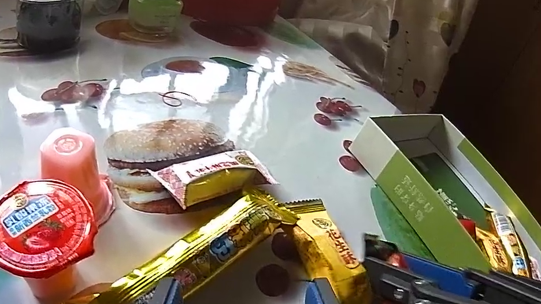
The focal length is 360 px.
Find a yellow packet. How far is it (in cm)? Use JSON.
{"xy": [328, 255], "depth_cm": 18.4}
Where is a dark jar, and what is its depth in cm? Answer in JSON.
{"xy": [50, 12], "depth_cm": 25.7}
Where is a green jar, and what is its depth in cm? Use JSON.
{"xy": [157, 4], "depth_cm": 32.6}
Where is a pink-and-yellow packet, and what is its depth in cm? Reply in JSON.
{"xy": [212, 180], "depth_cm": 19.9}
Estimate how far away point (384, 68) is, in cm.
65.8
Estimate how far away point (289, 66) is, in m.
0.381
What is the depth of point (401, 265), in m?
0.198
